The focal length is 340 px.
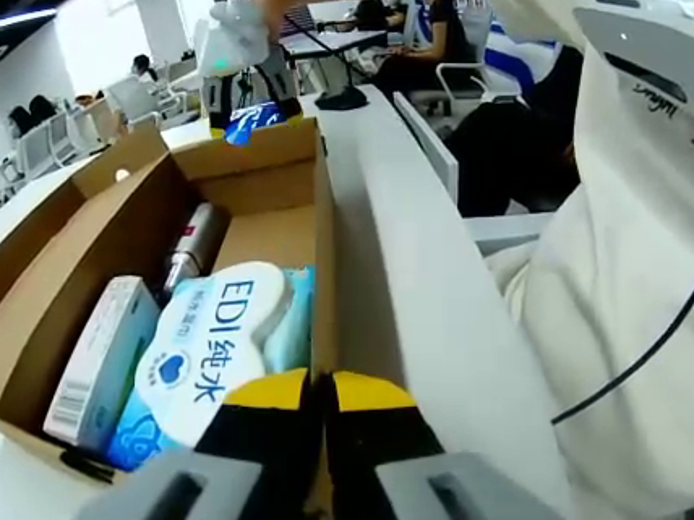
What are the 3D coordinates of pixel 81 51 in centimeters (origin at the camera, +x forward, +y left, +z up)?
(320.5, 393.8, 306.6)

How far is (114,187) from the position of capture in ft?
0.967

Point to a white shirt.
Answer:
[652,251]

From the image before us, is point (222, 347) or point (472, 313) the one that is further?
point (472, 313)

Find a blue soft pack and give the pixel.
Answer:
(252, 123)

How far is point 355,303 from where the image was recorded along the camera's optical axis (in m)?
0.246

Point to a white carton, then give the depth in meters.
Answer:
(101, 362), 0.140 meters

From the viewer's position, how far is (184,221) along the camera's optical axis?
300 millimetres

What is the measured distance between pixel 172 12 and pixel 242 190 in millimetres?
4946

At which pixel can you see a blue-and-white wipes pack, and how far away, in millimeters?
(203,357), 145 millimeters

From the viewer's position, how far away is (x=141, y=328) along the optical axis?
7.19 inches

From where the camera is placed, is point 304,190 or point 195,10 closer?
point 304,190

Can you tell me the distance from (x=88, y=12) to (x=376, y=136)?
5.620 metres

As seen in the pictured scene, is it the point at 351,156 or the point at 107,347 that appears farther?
the point at 351,156

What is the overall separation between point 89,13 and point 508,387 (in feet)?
19.437

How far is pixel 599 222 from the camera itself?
0.655 feet

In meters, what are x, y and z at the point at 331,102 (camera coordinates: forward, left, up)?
(0.608, 0.025, 0.302)

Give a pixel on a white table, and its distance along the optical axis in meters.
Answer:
(417, 268), 0.265 meters

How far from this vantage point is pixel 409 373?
0.198m

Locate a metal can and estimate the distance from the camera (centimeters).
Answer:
(195, 245), 27.6 centimeters

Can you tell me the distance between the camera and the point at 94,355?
143 mm

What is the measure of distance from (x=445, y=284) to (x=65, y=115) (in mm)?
3854

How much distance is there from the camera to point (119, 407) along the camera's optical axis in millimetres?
142
